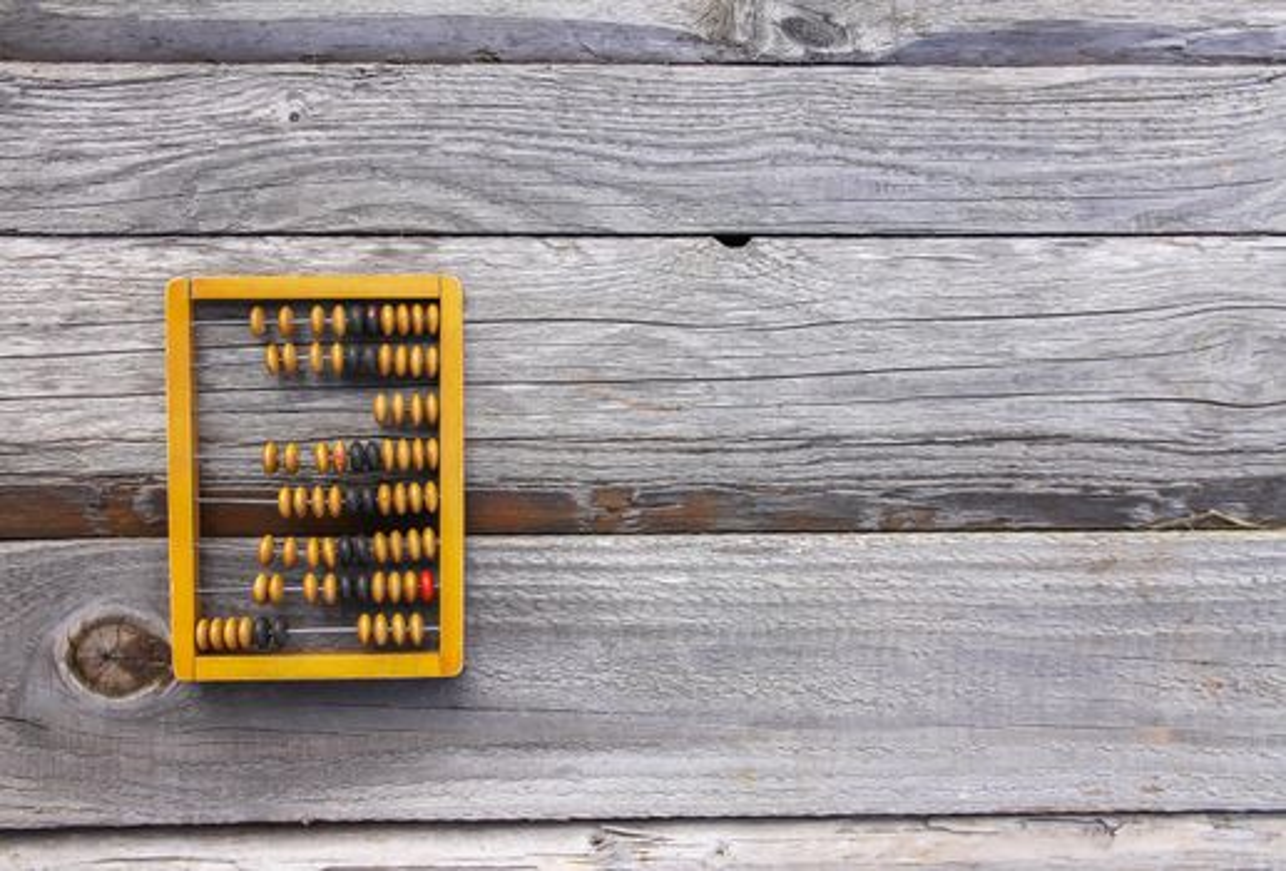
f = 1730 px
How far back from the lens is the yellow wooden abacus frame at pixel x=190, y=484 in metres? Depth: 0.864 m.
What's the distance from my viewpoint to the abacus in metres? Estimated at 0.881 m.
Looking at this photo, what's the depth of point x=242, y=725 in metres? About 0.891 m.
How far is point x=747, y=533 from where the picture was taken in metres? About 0.894 m.
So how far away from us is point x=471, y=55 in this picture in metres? 0.882 m, roughly.
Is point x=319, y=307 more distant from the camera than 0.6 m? Yes.
